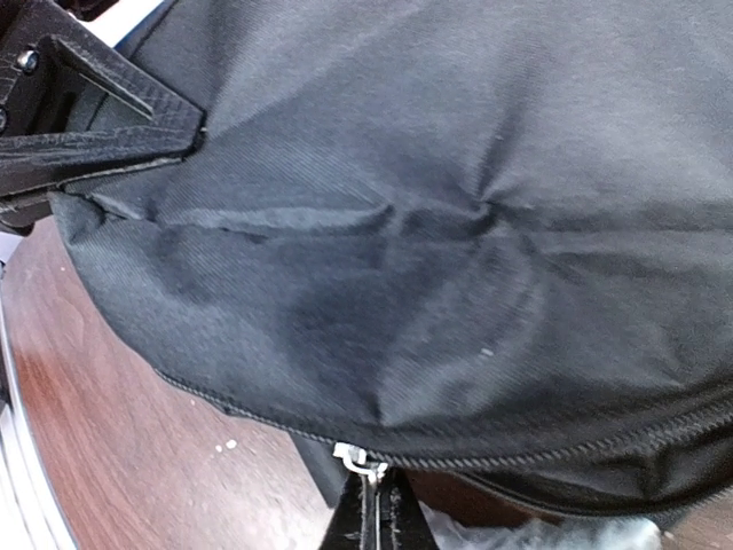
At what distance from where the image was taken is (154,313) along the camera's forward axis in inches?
3.29

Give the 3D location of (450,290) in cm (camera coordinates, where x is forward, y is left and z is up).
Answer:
(8.9, -1.8, -0.4)

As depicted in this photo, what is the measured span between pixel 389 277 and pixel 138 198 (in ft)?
0.233

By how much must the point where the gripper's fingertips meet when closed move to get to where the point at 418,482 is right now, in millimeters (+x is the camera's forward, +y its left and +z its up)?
(28, -14, -18)

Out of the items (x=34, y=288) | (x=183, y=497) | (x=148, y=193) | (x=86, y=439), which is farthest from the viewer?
(x=34, y=288)

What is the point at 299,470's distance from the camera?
0.445 ft

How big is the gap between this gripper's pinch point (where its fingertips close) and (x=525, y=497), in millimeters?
48

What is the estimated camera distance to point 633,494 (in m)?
0.083

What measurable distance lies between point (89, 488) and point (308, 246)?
0.664 feet

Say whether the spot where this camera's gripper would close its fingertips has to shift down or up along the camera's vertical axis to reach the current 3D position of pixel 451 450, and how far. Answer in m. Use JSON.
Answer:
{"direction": "up", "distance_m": 0.022}

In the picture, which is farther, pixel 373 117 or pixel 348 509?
pixel 373 117

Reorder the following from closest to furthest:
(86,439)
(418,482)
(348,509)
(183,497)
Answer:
(348,509)
(418,482)
(183,497)
(86,439)

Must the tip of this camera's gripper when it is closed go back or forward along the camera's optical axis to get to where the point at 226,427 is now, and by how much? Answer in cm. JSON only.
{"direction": "forward", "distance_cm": 6.2}

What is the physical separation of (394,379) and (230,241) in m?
0.054

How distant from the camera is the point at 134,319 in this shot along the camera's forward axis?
0.084m

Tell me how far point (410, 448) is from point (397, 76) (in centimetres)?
8.8

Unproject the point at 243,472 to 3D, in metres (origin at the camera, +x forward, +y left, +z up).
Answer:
(0.141, 0.054, -0.083)

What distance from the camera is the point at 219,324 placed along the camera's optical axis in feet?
0.271

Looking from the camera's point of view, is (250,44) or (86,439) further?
(86,439)

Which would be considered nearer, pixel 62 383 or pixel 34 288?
pixel 62 383

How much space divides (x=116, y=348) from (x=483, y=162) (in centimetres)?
23.0

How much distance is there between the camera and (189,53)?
100mm

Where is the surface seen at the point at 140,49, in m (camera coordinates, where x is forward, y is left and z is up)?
(0.100, 0.078, 0.075)

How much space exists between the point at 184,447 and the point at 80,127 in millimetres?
142

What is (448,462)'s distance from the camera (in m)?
0.064

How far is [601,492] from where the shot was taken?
0.087 meters

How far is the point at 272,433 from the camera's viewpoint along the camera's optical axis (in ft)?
0.482
